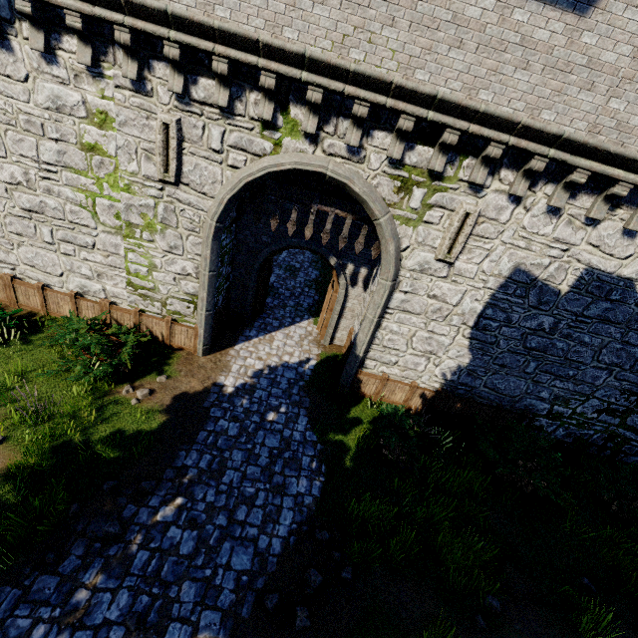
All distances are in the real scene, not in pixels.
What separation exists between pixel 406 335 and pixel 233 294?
675 cm

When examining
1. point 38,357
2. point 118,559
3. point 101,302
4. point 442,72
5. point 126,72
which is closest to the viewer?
point 118,559

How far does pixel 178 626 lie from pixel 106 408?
202 inches

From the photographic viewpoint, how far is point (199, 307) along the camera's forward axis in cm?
970

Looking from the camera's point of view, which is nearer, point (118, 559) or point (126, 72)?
point (118, 559)

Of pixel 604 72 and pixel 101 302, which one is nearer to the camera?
pixel 604 72

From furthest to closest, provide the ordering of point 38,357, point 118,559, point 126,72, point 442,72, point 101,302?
point 101,302 → point 38,357 → point 126,72 → point 442,72 → point 118,559

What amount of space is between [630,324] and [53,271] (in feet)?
55.8

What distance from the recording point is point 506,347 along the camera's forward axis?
9.70 metres

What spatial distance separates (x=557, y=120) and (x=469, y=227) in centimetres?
252

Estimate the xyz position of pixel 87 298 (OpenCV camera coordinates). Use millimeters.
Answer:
(-7396, -652, 10180)

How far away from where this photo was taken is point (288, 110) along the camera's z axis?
280 inches

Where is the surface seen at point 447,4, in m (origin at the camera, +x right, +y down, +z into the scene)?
(2.27, -5.58, 5.66)

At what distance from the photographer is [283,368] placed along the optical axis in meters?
11.2

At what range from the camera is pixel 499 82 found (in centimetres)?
614

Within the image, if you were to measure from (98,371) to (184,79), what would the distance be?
7233 millimetres

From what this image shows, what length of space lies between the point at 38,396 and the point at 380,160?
10177 millimetres

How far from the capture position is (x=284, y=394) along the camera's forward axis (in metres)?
10.2

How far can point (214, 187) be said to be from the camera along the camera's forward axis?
26.5ft

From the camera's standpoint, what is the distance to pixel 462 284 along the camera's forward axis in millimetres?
8781

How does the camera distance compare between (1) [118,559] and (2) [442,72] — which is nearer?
(1) [118,559]

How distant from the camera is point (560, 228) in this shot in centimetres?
786

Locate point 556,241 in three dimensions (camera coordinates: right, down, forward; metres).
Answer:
(5.98, -1.94, 8.02)
